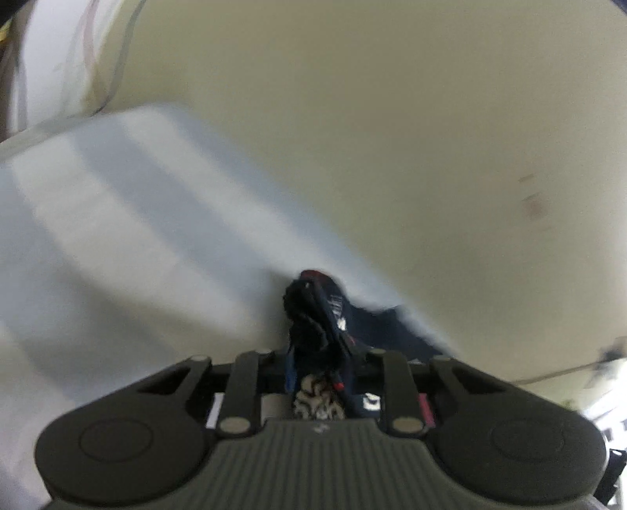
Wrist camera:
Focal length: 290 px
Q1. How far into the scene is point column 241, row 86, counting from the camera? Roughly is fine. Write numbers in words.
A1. Twenty-three centimetres

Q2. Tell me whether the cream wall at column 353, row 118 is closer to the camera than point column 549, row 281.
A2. Yep

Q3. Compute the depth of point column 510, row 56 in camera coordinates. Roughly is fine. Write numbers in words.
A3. Seventeen centimetres

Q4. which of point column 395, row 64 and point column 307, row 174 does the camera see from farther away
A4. Point column 307, row 174

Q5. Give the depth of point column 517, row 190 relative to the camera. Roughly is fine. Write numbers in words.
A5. Twenty-five centimetres

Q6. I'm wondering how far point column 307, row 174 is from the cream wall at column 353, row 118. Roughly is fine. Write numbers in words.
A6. Seven centimetres

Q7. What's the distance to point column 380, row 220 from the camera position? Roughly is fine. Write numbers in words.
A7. Thirty centimetres

